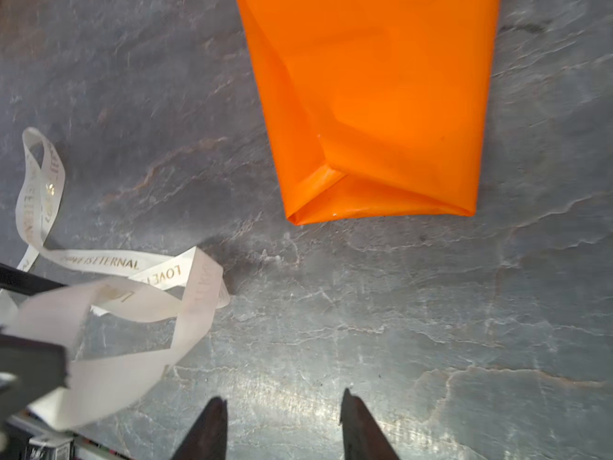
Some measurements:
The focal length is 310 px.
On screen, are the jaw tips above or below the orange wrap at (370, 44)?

Below

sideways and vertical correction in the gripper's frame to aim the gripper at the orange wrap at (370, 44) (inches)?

2.3 in right, 3.9 in up

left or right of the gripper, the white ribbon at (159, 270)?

Left

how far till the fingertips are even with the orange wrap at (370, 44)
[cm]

Roughly 17.0 cm

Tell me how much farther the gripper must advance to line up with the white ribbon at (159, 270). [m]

Roughly 0.207 m

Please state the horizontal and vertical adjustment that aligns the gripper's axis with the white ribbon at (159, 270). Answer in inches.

4.8 in left, 3.3 in down

